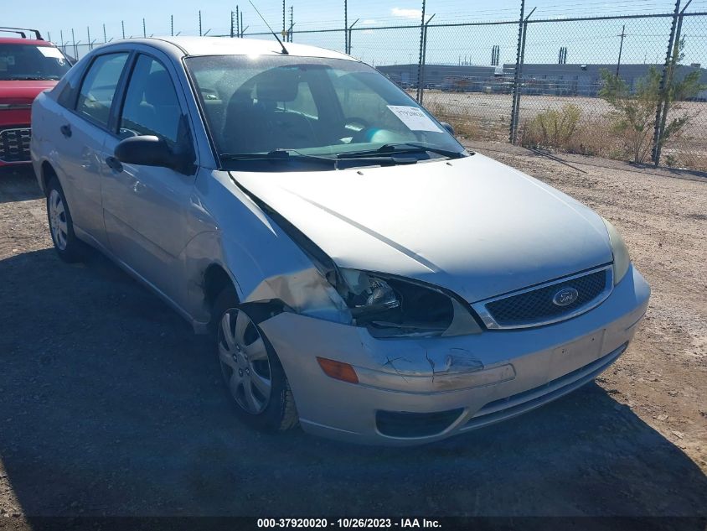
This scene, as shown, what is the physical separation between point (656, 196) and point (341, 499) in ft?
21.5

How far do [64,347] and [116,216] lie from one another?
0.83 meters

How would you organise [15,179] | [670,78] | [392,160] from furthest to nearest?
[670,78] > [15,179] > [392,160]

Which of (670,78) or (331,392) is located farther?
(670,78)

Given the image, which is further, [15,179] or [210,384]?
[15,179]

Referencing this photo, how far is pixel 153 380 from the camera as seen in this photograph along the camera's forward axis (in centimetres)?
351

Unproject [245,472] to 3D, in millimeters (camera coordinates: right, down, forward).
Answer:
(-453, 863, 2758)

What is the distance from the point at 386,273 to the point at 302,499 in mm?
956

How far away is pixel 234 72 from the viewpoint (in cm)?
367

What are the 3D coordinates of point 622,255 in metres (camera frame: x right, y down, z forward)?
(1.27, -0.05, 3.11)

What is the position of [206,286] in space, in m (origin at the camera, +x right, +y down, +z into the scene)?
(-0.71, 0.10, 3.21)

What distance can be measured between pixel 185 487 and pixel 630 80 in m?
12.3

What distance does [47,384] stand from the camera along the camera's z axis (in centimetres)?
346

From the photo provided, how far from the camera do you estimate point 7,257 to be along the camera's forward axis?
5.46 meters

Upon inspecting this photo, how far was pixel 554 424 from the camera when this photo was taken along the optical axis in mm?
3135

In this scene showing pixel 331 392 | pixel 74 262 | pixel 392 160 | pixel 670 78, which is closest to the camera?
pixel 331 392

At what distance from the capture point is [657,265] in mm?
5310

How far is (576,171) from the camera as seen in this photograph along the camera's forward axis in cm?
938

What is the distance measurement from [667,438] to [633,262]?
2.62 meters

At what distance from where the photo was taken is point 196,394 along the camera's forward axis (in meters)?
3.37

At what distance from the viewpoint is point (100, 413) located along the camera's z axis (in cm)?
320

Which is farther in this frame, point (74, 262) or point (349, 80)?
point (74, 262)

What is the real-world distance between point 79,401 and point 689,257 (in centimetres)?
479
